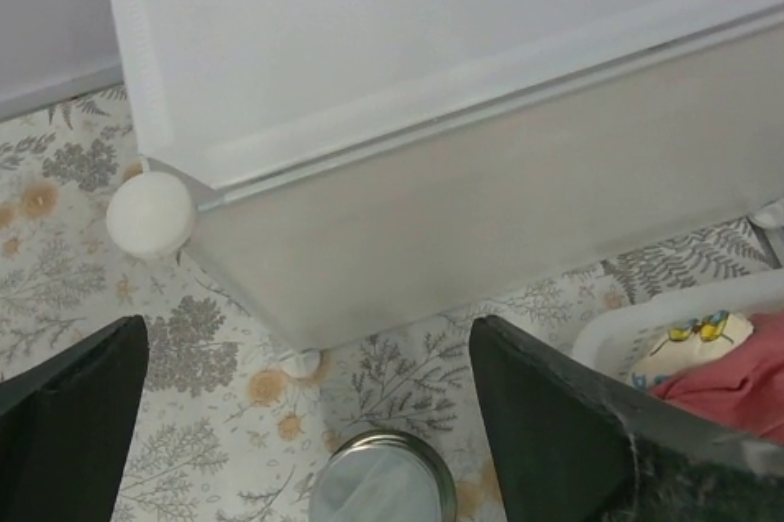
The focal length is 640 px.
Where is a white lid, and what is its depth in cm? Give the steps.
Pixel: (374, 499)
Edge pixels: (309, 514), (440, 514)
Size in pixels = 440 - 309 = 131 px
Real size: about 6.8 cm
Depth = focal length * real size / size in pixels = 640 * 6.8 / 131 = 33.2 cm
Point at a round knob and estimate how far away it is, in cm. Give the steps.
Pixel: (151, 212)
Edge pixels: (120, 246), (183, 184)
Size in pixels = sqrt((183 - 120)^2 + (246 - 184)^2) = 88 px
Real size: about 3.5 cm
Depth = focal length * real size / size in pixels = 640 * 3.5 / 88 = 25.5 cm
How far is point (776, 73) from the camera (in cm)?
29.0
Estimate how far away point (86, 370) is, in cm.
11.0
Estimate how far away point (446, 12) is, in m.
0.266
